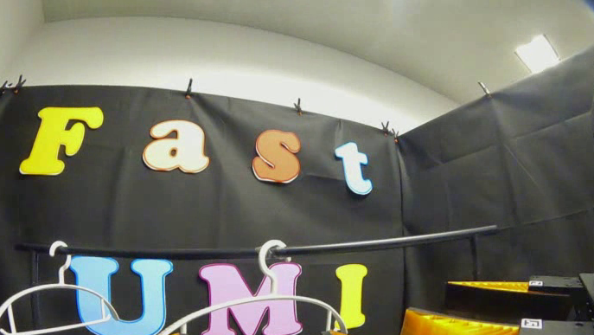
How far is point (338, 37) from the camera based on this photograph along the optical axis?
2.239 metres

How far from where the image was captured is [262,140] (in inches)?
44.49

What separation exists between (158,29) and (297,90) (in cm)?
128.0

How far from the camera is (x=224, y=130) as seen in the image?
1.082m

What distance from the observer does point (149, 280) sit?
66.2 centimetres

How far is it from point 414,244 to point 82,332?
893 mm

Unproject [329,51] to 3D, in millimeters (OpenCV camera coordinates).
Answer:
(340, -1232, 2381)

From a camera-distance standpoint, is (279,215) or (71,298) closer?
(71,298)

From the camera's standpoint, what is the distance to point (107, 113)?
0.892 metres

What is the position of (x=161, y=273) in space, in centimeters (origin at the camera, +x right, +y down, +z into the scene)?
(-39.8, 35.4, 69.0)

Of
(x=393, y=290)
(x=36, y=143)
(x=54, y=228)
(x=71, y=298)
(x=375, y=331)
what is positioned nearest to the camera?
(x=71, y=298)

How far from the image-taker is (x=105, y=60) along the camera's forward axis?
1.446 m

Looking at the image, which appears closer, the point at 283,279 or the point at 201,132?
the point at 283,279

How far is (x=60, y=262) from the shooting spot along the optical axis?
55.3cm

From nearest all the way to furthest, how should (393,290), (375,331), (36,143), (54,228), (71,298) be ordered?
1. (71,298)
2. (54,228)
3. (36,143)
4. (375,331)
5. (393,290)

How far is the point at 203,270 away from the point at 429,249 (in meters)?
0.945

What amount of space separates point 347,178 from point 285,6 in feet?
5.754

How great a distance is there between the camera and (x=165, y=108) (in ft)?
3.355

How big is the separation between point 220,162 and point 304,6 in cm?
179.5

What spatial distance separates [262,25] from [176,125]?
1.710 metres

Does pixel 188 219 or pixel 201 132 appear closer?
pixel 188 219

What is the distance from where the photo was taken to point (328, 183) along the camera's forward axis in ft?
3.782

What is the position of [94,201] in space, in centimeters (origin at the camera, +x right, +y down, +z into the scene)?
(-64.2, 10.4, 70.7)
